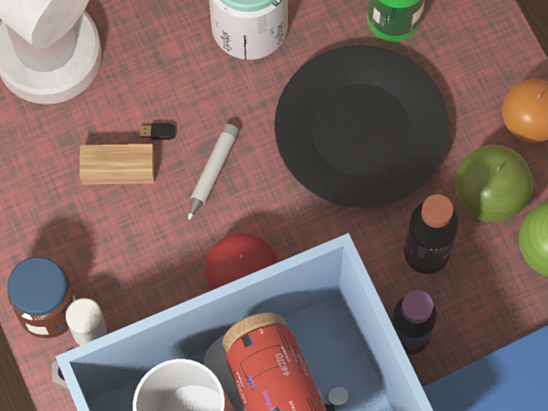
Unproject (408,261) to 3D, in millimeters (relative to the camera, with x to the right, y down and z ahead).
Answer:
(140, 58, 1889)

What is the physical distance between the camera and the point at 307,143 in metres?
1.931

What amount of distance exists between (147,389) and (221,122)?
1.146ft

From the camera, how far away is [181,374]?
175.2 centimetres

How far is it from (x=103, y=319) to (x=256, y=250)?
0.557 feet

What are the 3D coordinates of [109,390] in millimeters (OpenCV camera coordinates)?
(-168, 189, 1844)

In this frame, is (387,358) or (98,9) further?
(98,9)

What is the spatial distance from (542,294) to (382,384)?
0.645 feet

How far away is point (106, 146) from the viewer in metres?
1.908

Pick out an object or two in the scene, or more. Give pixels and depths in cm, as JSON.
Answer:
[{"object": "jar", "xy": [40, 296], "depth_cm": 178.5}, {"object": "cylinder", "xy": [86, 321], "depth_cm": 180.8}]

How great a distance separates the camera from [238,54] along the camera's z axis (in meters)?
1.955

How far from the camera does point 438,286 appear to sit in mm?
1887

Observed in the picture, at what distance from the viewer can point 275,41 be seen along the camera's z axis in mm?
1946

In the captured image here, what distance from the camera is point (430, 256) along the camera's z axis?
6.012ft

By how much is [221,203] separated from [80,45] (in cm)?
22.8

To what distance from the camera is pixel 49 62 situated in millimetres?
1906
